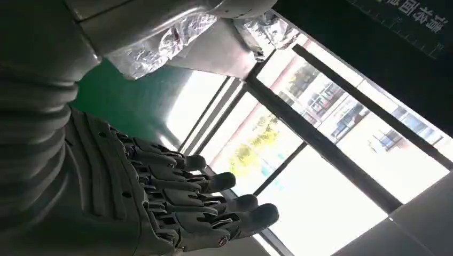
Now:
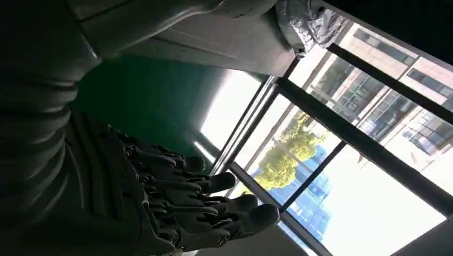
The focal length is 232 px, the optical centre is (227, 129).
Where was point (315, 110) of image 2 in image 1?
[280, 110]
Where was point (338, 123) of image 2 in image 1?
[302, 124]
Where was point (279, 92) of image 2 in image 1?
[247, 89]
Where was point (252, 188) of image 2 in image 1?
hidden
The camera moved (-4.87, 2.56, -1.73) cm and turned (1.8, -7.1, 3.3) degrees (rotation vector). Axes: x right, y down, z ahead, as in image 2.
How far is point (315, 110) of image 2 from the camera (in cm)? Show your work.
Same point in image 1: (280, 110)
Lens distortion: small
Corrected for the turn = (280, 110) rotated by (-1.8, 7.1, -3.3) degrees = (310, 113)
Disparity in x = 310 − 315 = -5 px, too small to triangulate
Depth ≈ 286.4 cm
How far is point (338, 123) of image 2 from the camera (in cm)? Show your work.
Same point in image 1: (302, 124)
Lens distortion: small
Corrected for the turn = (302, 124) rotated by (-1.8, 7.1, -3.3) degrees = (335, 126)
Disparity in x = 335 − 338 = -3 px, too small to triangulate
Depth ≈ 276.7 cm
